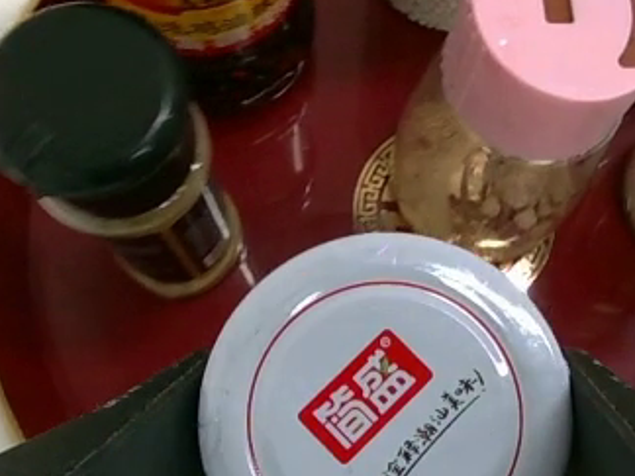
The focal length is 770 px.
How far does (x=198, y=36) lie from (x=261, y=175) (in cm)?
5.8

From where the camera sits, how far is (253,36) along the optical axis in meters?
0.228

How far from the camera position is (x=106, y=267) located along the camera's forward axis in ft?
0.839

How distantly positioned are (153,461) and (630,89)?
0.119m

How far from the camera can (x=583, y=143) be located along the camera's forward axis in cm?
17.6

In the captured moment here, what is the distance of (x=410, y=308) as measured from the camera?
0.407 ft

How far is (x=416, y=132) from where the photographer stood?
0.229 meters

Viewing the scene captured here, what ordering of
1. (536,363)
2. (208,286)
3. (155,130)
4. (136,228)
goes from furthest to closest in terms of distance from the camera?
1. (208,286)
2. (136,228)
3. (155,130)
4. (536,363)

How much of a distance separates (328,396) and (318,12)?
193 mm

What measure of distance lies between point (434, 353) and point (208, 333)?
0.458ft

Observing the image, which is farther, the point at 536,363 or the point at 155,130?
the point at 155,130

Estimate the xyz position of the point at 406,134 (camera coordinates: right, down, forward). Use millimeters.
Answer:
(28, -32, 241)

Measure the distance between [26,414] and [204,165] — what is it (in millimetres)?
95

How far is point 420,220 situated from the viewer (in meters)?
0.246

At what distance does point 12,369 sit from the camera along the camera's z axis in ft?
0.754

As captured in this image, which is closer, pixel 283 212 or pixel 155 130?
pixel 155 130

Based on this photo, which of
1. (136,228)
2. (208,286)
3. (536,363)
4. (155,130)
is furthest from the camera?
(208,286)

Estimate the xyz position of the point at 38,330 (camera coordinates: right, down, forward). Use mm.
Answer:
(-85, 29, 246)

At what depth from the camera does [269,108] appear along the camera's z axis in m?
0.271

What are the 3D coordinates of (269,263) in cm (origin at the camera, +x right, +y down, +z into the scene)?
(-1.5, 0.9, 25.6)

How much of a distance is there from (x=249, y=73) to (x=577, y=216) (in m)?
0.121

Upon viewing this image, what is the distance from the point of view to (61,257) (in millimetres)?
256

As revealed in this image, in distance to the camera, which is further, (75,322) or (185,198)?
(75,322)
